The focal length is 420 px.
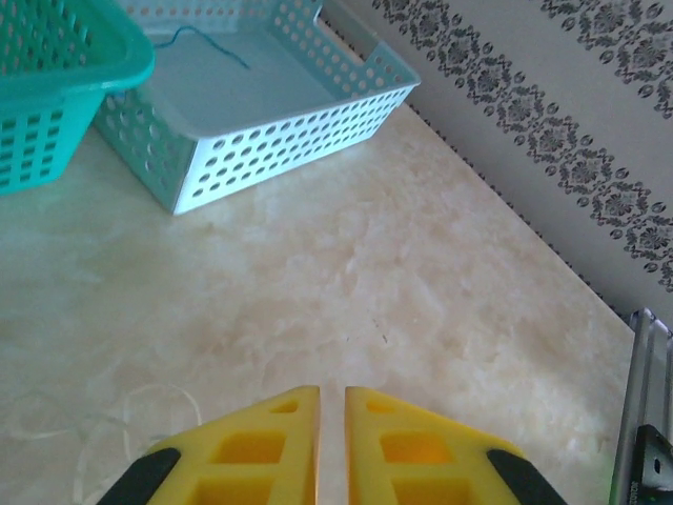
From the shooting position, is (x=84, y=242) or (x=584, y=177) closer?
(x=84, y=242)

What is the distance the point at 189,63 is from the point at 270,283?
23.9 centimetres

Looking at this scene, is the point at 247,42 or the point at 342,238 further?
the point at 247,42

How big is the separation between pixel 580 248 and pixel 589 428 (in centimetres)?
29.5

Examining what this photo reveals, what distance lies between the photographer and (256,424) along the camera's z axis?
0.07 m

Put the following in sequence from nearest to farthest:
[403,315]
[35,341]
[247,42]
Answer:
[35,341] < [403,315] < [247,42]

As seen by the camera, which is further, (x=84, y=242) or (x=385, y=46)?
(x=385, y=46)

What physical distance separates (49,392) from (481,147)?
1.947 feet

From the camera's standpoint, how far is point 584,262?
0.58 m

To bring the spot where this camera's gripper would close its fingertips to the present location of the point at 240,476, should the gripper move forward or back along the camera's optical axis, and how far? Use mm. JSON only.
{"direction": "back", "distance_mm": 35}

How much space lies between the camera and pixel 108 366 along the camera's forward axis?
0.22 m

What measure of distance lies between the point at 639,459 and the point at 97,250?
46.6 centimetres

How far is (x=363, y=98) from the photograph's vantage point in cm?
33.8

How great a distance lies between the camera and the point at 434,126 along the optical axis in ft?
2.10

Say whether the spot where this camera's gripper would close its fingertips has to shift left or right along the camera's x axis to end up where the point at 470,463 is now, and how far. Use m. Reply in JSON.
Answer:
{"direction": "right", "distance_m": 0.020}

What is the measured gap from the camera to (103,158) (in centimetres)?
28.7

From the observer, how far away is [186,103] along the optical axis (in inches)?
13.94

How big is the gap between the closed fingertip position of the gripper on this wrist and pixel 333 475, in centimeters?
17.3

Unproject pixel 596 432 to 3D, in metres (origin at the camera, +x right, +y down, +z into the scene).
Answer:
(0.241, 0.159, 0.369)

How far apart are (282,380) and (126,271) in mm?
116

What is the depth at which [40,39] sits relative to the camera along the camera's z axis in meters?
0.24

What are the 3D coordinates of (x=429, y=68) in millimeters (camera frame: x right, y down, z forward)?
(149, -278, 613)

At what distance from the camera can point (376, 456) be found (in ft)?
0.21

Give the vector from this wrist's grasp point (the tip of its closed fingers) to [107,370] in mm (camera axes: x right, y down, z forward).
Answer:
(-117, 26, 121)

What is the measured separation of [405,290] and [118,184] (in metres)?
0.24

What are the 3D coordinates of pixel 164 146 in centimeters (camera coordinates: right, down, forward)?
(-9.9, -6.6, 24.8)

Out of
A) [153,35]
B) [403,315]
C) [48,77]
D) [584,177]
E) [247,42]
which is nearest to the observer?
[48,77]
